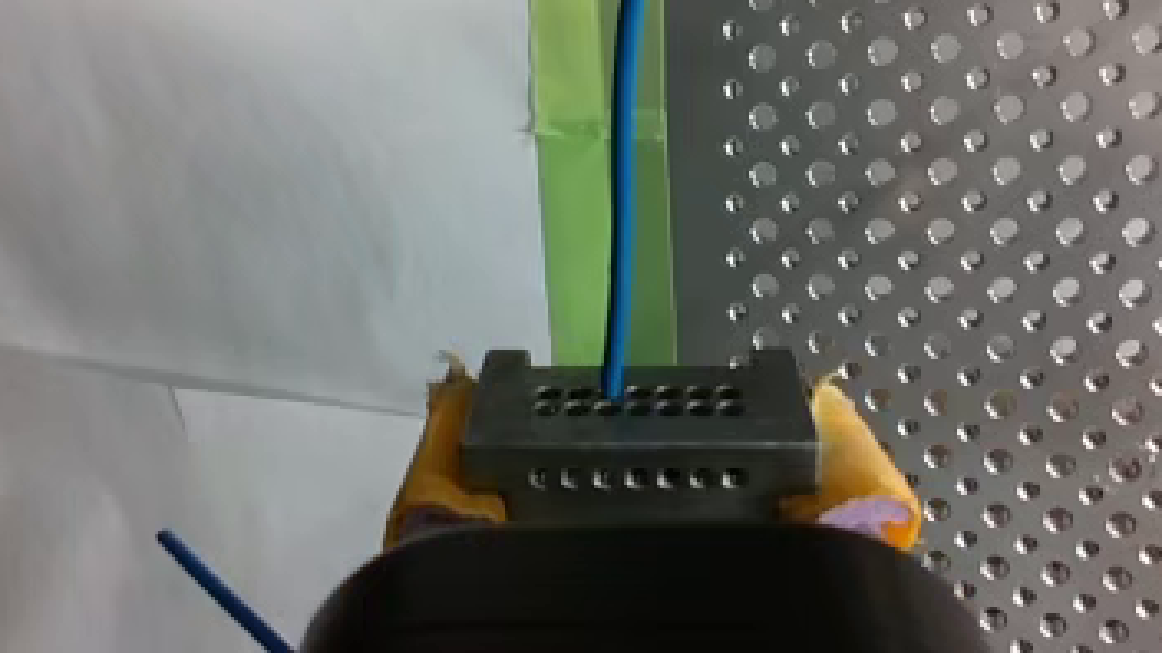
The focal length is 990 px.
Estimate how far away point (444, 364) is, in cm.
40.5
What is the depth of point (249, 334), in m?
0.436
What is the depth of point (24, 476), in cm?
49.1
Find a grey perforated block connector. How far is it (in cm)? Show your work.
Position in the image: (638, 433)
Endpoints: (463, 436), (813, 436)
Apparent span = 813 - 463 = 350 px
Physical span ≈ 4.1 cm
Depth = focal length * physical span / apparent span = 990 * 4.1 / 350 = 11.6 cm
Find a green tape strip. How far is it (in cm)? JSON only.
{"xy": [569, 110], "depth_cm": 36.6}
